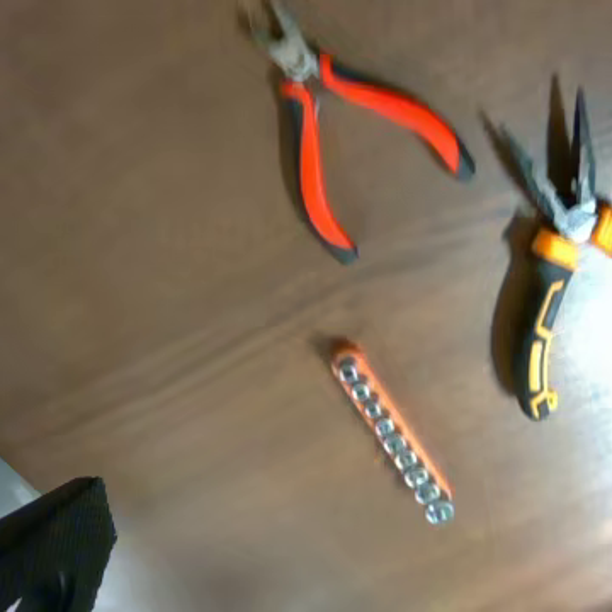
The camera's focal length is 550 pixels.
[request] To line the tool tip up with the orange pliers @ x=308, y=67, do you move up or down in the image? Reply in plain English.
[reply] To aim directly at the orange pliers @ x=308, y=67, the end effector must shift, in its own camera frame, up.
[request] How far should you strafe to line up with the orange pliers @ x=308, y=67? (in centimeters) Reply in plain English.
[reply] Laterally, the orange pliers @ x=308, y=67 lies away from the gripper tips by 2.6 centimetres to the left.
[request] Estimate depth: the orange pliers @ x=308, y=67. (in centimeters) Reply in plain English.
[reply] The estimated depth of the orange pliers @ x=308, y=67 from the camera is 22.6 centimetres.
